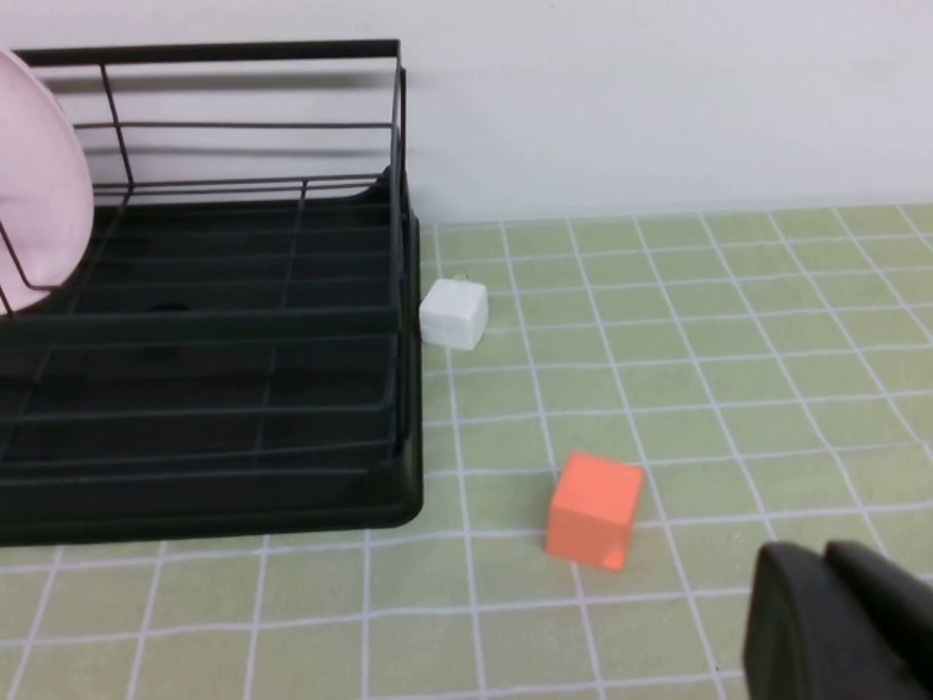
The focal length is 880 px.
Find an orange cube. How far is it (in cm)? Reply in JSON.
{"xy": [596, 508], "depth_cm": 38.5}
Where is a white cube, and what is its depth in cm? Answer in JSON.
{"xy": [454, 312], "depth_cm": 50.7}
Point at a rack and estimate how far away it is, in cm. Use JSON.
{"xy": [220, 366], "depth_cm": 47.7}
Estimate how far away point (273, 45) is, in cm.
55.5
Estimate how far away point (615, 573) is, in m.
0.40
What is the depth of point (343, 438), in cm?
42.8
